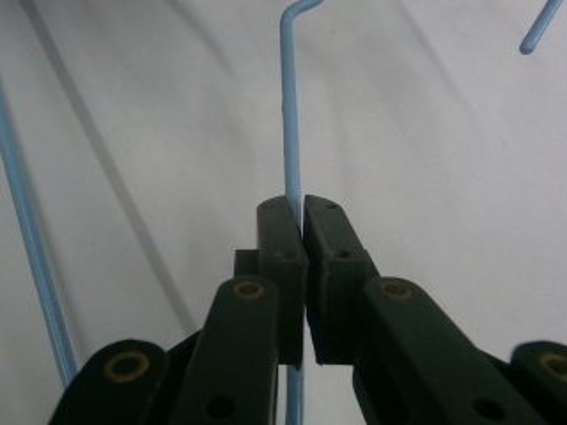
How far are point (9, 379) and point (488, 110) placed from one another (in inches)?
9.32

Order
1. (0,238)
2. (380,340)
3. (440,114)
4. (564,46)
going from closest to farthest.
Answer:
1. (380,340)
2. (0,238)
3. (440,114)
4. (564,46)

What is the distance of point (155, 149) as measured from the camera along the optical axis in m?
0.159

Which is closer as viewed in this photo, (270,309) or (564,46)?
(270,309)

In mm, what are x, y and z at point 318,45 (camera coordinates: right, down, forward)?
(16, -79, 182)

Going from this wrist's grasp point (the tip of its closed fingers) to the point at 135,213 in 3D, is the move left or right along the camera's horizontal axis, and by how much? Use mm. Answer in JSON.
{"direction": "left", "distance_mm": 62}

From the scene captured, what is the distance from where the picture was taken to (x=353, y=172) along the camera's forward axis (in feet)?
0.572

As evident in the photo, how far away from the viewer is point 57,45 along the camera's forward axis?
0.522 ft

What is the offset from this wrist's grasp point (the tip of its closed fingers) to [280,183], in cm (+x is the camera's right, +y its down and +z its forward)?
(-0.3, -1.9, 5.4)

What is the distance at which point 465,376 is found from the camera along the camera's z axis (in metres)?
0.053

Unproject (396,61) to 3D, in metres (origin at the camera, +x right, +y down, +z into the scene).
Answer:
(0.054, -0.073, 0.189)

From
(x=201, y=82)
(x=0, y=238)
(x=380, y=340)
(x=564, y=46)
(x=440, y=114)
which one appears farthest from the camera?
(x=564, y=46)

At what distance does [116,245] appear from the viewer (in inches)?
5.89

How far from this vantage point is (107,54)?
0.533 ft

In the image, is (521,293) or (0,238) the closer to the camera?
(0,238)

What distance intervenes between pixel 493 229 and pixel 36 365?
20.0 centimetres

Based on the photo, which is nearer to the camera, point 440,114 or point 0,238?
point 0,238

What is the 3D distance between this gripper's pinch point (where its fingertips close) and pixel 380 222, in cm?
7.2

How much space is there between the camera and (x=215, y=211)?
6.28 inches

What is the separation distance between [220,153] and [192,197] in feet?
0.075

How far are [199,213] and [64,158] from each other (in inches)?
2.33

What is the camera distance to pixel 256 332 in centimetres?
6.0

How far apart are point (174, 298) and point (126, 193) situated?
47 millimetres

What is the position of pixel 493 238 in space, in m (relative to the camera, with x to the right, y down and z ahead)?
(0.096, 0.012, 0.182)

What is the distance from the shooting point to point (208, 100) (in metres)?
0.167

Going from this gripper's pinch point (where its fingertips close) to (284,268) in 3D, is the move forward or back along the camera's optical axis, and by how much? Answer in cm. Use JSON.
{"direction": "back", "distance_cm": 3.6}
